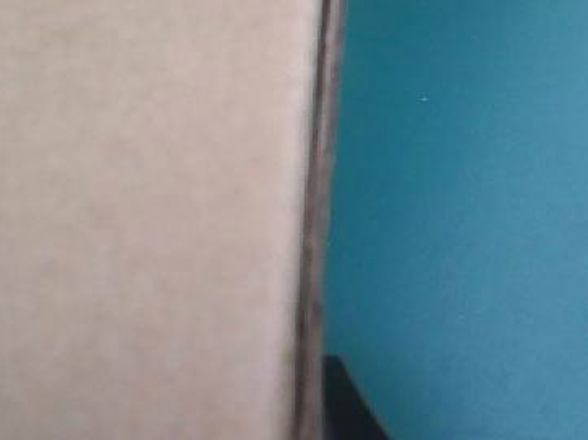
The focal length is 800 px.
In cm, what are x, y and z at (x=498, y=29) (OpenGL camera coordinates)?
(6.9, 6.4, -27.2)

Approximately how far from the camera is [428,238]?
0.249 m

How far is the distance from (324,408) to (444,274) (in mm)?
151

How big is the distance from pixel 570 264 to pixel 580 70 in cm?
6.6

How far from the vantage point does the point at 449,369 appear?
0.764 ft

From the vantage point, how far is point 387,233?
0.826 ft

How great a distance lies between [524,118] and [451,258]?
5.3cm

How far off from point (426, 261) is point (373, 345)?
0.101 ft

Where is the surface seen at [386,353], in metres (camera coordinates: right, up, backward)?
(0.027, -0.039, -0.238)

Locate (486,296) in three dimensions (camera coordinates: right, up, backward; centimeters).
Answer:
(5.7, -2.3, -23.9)

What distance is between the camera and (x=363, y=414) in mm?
102

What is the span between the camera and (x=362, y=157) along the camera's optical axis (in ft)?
0.863

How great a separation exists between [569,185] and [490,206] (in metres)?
0.024

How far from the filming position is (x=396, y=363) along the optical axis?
0.775ft

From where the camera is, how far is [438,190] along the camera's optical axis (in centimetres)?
25.4

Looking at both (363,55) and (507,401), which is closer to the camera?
(507,401)

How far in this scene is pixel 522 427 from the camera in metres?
0.224

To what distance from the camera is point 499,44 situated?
0.270 m

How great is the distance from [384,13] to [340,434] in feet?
0.697
